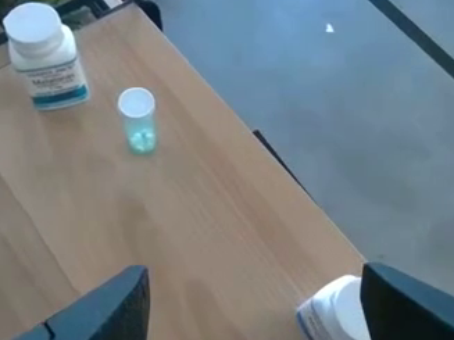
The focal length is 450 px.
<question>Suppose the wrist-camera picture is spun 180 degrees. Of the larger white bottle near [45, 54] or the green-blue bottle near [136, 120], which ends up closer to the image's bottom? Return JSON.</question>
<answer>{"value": "the larger white bottle"}</answer>
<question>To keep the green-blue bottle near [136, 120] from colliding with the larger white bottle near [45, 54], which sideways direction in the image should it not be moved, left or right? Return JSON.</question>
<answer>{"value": "left"}</answer>
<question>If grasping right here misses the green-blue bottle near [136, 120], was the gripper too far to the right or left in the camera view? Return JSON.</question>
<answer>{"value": "right"}</answer>
